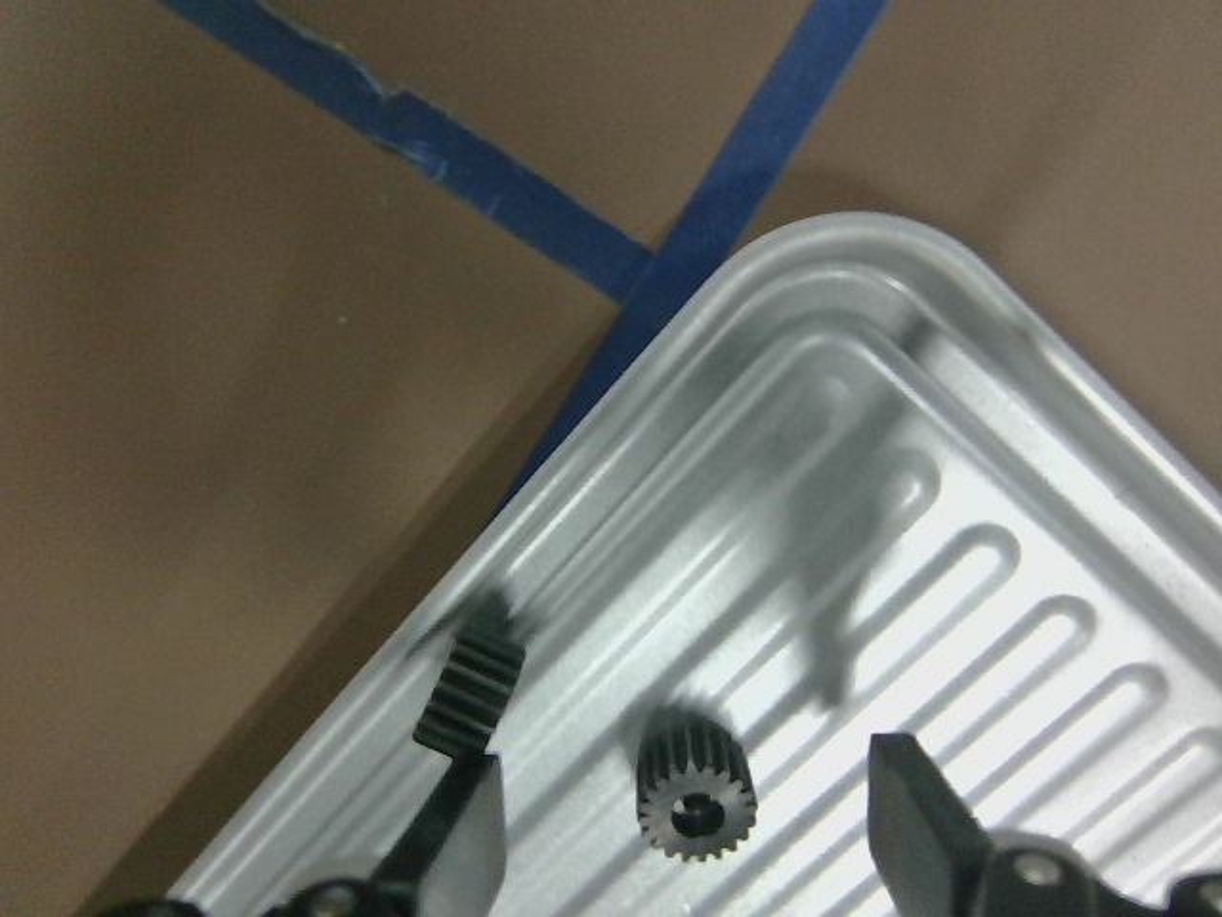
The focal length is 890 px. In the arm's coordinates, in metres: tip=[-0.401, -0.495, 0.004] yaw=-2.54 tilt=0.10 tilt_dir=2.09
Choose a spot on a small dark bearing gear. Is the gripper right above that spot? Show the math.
Small dark bearing gear: at (699, 810)
Where the gripper would land: (680, 778)
Error right in the picture ≈ 0.003 m
Error up in the picture ≈ -0.006 m
Picture right, in the arm's axes = (cos(yaw), sin(yaw)) = (cos(-2.54), sin(-2.54)) = (-0.824, -0.566)
Picture up, in the arm's axes = (-sin(yaw), cos(yaw)) = (0.566, -0.824)
Move = error right × picture right + error up × picture up = 0.003 × (-0.824, -0.566) + (-0.006) × (0.566, -0.824) = (-0.006, 0.003) m
Goal = tip + move = (-0.401, -0.495) + (-0.006, 0.003) = (-0.407, -0.492) m
Distance to move = √((-0.006)² + 0.003²) = 0.007 m
Lined up (within 0.02 m)? 0.007 < 0.02, so yes
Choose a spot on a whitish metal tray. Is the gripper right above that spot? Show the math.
Whitish metal tray: at (995, 383)
Where the gripper would land: (680, 778)
Error right in the picture ≈ 0.053 m
Error up in the picture ≈ 0.070 m
Picture right, in the arm's axes = (cos(yaw), sin(yaw)) = (cos(-2.54), sin(-2.54)) = (-0.824, -0.566)
Picture up, in the arm's axes = (-sin(yaw), cos(yaw)) = (0.566, -0.824)
Move = error right × picture right + error up × picture up = 0.053 × (-0.824, -0.566) + 0.070 × (0.566, -0.824) = (-0.004, -0.088) m
Goal = tip + move = (-0.401, -0.495) + (-0.004, -0.088) = (-0.405, -0.583) m
Distance to move = √((-0.004)² + (-0.088)²) = 0.088 m
Lined up (within 0.02 m)? 0.088 ≥ 0.02, so no
